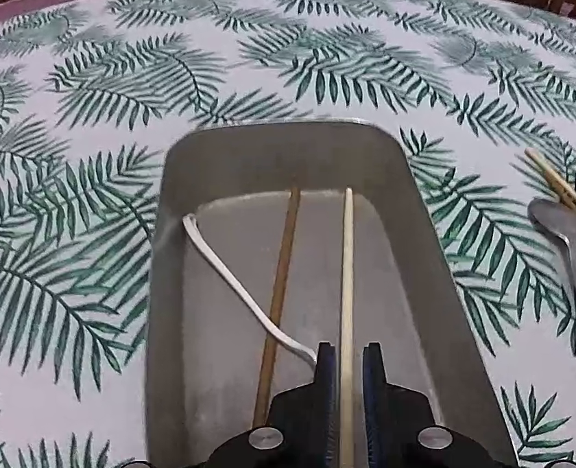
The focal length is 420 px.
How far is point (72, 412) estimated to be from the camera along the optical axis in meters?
0.176

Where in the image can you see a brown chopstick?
[282, 278]

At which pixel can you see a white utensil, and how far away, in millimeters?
(228, 269), 216 millimeters

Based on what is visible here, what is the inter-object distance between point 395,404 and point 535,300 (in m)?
0.173

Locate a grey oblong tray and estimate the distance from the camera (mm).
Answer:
[424, 224], 190 mm

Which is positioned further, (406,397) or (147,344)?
(147,344)

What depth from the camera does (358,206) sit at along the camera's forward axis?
0.256 metres

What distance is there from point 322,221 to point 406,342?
87mm

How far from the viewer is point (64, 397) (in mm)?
181

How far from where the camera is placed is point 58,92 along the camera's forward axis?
358 mm

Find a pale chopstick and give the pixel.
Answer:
[347, 278]

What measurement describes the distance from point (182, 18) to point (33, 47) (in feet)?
0.684

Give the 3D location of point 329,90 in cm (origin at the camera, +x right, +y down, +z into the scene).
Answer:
(3.3, -12.3, 34.8)

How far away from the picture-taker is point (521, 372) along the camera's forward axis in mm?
188

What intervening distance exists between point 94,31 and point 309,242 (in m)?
0.421

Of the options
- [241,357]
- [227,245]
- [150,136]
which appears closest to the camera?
[241,357]

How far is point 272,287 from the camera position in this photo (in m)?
0.219

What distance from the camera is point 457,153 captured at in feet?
0.978

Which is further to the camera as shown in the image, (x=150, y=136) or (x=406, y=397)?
(x=150, y=136)

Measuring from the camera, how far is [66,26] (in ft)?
1.567

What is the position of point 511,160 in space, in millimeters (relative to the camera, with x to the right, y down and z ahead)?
(175, -61, 297)
